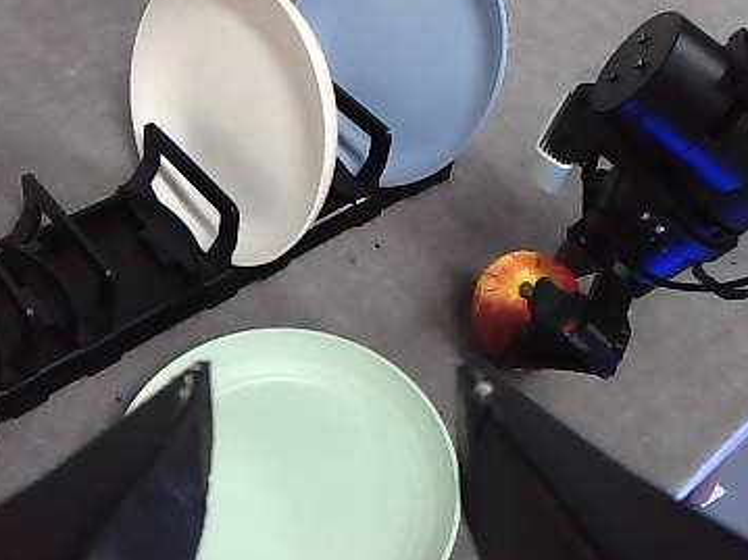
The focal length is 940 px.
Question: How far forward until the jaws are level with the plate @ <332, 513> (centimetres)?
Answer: Roughly 33.0 cm.

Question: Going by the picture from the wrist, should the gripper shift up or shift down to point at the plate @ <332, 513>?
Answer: Down.

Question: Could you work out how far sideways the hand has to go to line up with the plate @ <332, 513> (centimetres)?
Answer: Left by 0.2 cm.

